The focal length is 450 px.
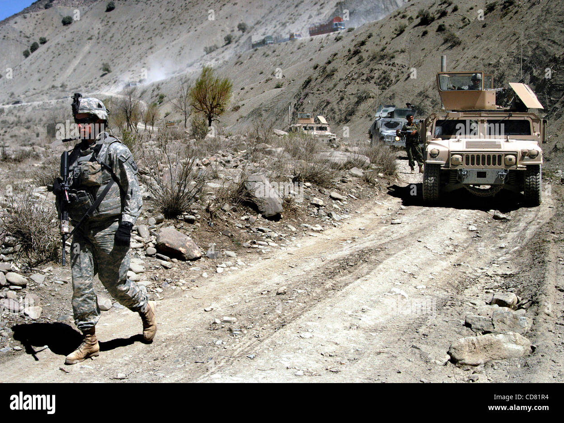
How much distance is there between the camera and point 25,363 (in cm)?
321

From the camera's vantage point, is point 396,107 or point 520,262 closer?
point 520,262

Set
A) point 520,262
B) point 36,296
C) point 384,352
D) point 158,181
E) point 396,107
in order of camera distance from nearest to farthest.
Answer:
point 384,352 < point 36,296 < point 520,262 < point 158,181 < point 396,107

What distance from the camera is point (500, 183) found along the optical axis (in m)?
7.75

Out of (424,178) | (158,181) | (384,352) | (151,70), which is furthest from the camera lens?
(151,70)

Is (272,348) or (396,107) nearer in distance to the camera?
(272,348)

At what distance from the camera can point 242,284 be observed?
15.7ft

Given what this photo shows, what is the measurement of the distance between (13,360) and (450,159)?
7.04 meters

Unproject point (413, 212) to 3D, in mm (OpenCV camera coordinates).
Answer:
(2364, 21, 8085)

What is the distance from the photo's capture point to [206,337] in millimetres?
3615

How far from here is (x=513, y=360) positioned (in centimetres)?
295

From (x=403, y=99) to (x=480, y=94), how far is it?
61.1ft

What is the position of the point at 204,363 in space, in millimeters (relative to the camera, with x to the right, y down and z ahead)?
(-548, 1079, 3169)

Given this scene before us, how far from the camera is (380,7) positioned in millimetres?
65153

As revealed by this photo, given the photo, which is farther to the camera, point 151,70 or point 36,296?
point 151,70

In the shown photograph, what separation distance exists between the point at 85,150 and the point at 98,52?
83.2 meters

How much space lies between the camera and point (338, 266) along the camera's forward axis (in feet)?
17.0

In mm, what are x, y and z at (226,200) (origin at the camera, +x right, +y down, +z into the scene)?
(-832, -166, 6769)

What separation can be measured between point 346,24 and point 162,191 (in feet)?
201

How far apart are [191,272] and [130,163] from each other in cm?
208

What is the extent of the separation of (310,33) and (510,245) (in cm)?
5753

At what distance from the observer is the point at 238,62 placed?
57.3 m

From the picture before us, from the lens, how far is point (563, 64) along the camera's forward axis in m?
17.8
